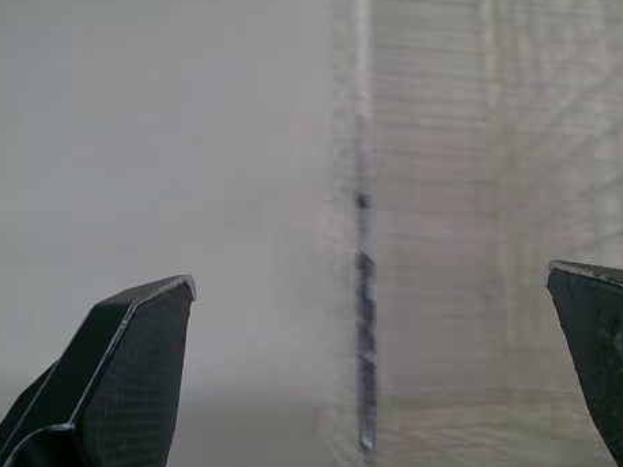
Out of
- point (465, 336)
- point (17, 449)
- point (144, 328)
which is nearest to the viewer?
point (17, 449)

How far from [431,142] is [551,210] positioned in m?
0.06

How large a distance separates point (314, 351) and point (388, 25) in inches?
5.76

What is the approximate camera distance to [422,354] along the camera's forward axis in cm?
20.2

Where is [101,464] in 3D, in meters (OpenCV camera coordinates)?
(-0.025, 0.028, 0.063)

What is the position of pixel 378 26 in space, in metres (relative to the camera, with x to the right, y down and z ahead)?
(0.030, -0.091, 0.239)

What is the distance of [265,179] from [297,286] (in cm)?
4.5

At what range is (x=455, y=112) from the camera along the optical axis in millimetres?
231

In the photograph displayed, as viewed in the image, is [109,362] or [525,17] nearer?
[109,362]

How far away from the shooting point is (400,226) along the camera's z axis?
0.708 feet

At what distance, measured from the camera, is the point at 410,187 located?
22.0cm

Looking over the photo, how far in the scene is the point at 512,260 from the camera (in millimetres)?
215

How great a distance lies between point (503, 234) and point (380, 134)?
0.07 metres

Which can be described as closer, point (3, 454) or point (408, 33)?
point (3, 454)

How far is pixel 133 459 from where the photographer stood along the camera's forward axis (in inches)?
2.80

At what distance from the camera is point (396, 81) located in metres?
0.23

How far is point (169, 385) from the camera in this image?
88mm

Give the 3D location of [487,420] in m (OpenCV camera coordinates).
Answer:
(0.067, 0.071, 0.196)

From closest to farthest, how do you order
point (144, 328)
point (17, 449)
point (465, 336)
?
1. point (17, 449)
2. point (144, 328)
3. point (465, 336)

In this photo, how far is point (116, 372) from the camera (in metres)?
0.07

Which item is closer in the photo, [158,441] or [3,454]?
[3,454]

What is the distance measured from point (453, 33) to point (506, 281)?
0.373 ft

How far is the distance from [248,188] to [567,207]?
0.14 metres
